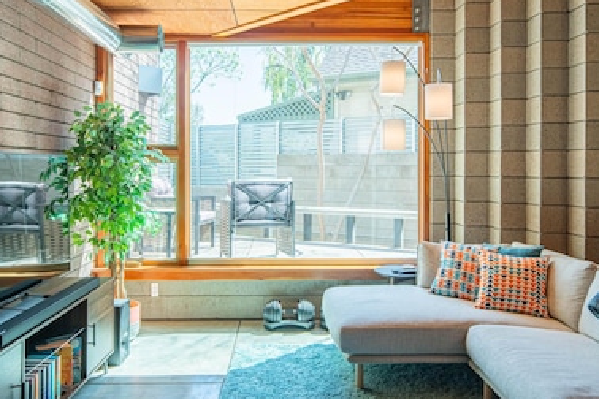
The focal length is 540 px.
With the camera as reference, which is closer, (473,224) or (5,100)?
(5,100)

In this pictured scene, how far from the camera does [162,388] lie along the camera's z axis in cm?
306

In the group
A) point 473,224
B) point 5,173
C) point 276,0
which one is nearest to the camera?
point 5,173

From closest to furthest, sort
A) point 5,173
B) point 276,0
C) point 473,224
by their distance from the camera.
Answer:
point 5,173
point 276,0
point 473,224

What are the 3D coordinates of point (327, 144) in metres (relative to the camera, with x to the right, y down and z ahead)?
(0.24, -0.49, 4.76)

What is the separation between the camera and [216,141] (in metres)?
4.64

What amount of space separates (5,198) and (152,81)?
2232 millimetres

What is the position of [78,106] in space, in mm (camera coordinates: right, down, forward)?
(-1634, -687, 3941)

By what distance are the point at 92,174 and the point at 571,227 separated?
3247mm

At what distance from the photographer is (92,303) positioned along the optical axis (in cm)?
302

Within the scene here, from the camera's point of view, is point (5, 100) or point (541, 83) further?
point (541, 83)

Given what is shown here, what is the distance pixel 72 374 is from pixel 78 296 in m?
0.39

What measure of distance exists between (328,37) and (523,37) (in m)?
1.50

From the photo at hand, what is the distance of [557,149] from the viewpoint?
3.85m

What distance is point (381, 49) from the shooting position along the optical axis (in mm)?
4588

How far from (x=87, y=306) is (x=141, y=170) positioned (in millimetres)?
1035

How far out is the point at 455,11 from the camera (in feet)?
14.2

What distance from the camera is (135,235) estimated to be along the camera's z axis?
3.64m

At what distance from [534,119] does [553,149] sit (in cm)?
25

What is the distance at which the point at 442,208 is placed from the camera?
176 inches

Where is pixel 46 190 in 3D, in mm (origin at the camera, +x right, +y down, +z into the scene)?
(-1465, -53, 3108)

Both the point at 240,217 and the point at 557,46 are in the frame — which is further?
the point at 240,217

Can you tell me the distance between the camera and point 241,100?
15.2 feet
